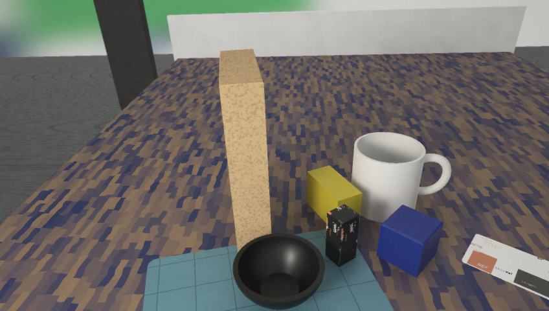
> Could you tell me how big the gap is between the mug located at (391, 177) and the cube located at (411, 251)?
0.022 metres
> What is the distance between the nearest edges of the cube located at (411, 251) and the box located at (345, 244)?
0.023 metres
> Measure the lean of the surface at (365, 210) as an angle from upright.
0°
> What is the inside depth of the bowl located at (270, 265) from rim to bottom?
0.031 metres
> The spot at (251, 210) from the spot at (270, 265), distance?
0.060 metres
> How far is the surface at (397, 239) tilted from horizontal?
90°
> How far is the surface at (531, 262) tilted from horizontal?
0°
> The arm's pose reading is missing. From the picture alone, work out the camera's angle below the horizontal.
29°
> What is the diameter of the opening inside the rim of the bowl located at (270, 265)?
0.076 metres
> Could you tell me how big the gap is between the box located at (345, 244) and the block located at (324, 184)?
0.021 metres
